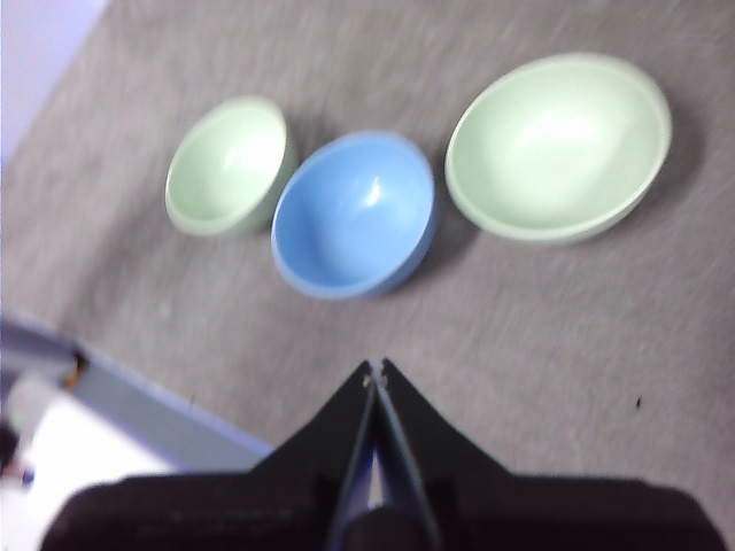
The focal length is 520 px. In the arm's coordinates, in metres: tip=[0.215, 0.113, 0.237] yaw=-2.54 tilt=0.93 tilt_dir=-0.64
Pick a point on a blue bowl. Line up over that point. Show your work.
Blue bowl: at (353, 212)
Where the gripper would land: (521, 478)
Error right in the picture ≈ -0.117 m
Error up in the picture ≈ 0.223 m
Picture right, in the arm's axes = (cos(yaw), sin(yaw)) = (cos(-2.54), sin(-2.54)) = (-0.824, -0.566)
Picture up, in the arm's axes = (-sin(yaw), cos(yaw)) = (0.566, -0.824)
Move = error right × picture right + error up × picture up = -0.117 × (-0.824, -0.566) + 0.223 × (0.566, -0.824) = (0.223, -0.118) m
Target = tip + move = (0.215, 0.113) + (0.223, -0.118) = (0.438, -0.005) m
Distance to move = √(0.223² + (-0.118)²) = 0.252 m
Lined up to begin with (within 0.02 m)? 0.252 ≥ 0.02, so no
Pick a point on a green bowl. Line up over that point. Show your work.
Green bowl: at (558, 146)
Where the gripper would land: (521, 478)
Error right in the picture ≈ 0.059 m
Error up in the picture ≈ 0.227 m
Picture right, in the arm's axes = (cos(yaw), sin(yaw)) = (cos(-2.54), sin(-2.54)) = (-0.824, -0.566)
Picture up, in the arm's axes = (-sin(yaw), cos(yaw)) = (0.566, -0.824)
Move = error right × picture right + error up × picture up = 0.059 × (-0.824, -0.566) + 0.227 × (0.566, -0.824) = (0.080, -0.220) m
Target = tip + move = (0.215, 0.113) + (0.080, -0.220) = (0.295, -0.107) m
Distance to move = √(0.080² + (-0.220)²) = 0.234 m
Lined up to begin with (within 0.02 m)? 0.234 ≥ 0.02, so no
